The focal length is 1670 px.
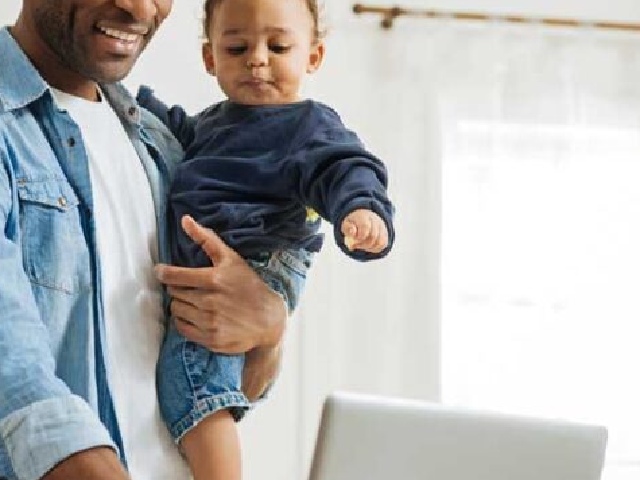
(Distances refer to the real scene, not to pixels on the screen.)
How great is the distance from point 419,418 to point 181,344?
61cm

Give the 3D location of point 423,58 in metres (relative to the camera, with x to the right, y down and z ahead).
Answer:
(0.29, -0.51, 4.73)

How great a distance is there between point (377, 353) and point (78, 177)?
2.97 m

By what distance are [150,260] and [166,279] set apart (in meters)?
0.06

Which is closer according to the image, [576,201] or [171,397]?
[171,397]

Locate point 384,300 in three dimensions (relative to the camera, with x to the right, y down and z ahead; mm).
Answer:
(175, 162, 4530)

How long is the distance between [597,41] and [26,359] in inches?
148

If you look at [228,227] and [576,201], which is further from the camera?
[576,201]

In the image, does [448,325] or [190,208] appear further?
[448,325]

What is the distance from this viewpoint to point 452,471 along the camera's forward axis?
1.10m

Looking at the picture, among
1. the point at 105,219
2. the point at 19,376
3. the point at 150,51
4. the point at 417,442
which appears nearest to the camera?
the point at 417,442

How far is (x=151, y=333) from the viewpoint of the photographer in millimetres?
1641

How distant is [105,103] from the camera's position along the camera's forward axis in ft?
5.62

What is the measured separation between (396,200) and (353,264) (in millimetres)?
233

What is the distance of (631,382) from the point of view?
15.3ft

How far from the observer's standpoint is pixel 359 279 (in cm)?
454

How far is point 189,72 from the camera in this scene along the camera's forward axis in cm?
455

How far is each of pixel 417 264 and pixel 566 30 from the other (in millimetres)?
859

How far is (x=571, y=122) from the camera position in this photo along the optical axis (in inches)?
188

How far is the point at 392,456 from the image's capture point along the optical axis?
106 cm

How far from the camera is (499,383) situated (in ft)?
15.0

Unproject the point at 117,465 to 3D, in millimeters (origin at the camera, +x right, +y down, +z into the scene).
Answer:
(-159, 177, 1306)

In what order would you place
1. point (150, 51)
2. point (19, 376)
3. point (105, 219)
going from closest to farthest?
point (19, 376) < point (105, 219) < point (150, 51)
